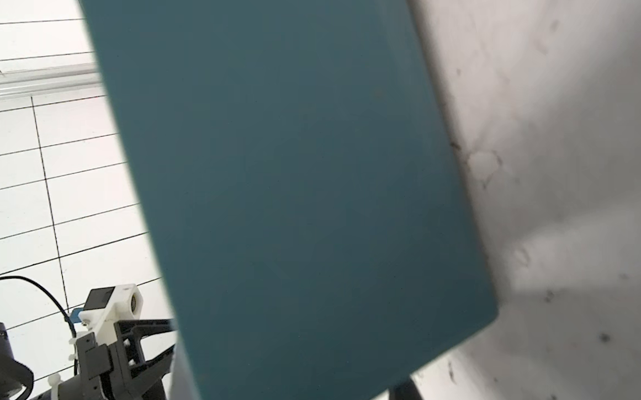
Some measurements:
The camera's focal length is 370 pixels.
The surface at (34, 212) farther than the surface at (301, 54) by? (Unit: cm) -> 60.4 cm.
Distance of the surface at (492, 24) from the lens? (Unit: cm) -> 6.3 cm.
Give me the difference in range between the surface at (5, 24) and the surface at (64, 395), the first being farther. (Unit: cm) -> 28.6 cm.
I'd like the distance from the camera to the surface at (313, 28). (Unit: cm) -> 7.1 cm.
